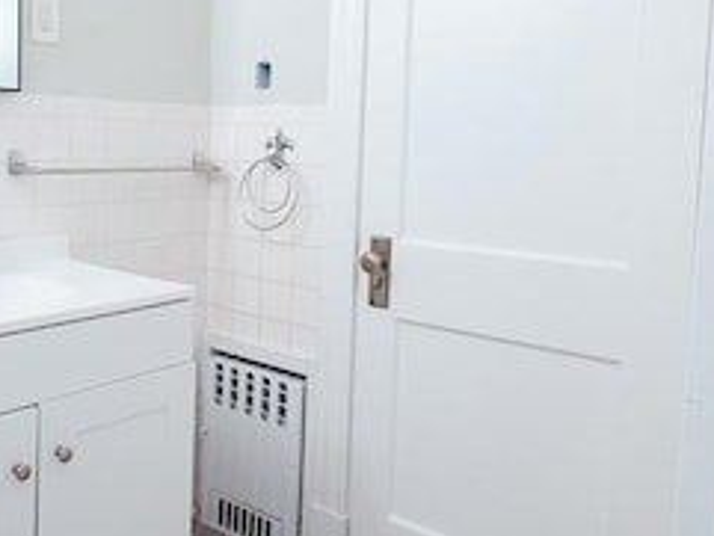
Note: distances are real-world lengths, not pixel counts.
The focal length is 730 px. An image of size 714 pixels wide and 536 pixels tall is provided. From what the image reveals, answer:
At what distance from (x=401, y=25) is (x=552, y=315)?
0.77 m

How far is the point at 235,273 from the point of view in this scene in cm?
223

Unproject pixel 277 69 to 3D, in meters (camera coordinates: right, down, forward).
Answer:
(-0.25, -0.58, 2.05)

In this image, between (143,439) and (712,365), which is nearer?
(712,365)

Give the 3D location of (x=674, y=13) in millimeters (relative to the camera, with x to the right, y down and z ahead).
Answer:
(594, -508, 1518)

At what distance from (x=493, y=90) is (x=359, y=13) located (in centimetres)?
40

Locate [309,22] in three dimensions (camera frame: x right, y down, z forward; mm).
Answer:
(-149, -688, 1978)

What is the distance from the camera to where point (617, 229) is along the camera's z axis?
5.37 ft

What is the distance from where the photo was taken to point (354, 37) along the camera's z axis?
187 centimetres

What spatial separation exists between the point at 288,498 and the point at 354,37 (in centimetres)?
129

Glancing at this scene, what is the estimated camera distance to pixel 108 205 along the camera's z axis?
1934mm

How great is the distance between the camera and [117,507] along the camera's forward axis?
4.86 ft

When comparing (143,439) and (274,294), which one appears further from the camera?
(274,294)

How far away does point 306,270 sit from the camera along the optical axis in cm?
207

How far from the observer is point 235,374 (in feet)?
7.33

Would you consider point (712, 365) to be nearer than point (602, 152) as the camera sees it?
Yes

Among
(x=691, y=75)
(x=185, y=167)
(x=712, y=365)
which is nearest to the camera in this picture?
(x=712, y=365)

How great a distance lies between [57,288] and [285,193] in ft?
2.41

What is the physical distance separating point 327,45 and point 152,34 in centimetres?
51

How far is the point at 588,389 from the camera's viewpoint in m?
1.72

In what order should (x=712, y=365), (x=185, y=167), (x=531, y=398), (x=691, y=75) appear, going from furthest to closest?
1. (x=185, y=167)
2. (x=531, y=398)
3. (x=691, y=75)
4. (x=712, y=365)

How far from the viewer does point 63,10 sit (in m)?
1.74

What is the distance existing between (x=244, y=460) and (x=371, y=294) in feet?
2.26
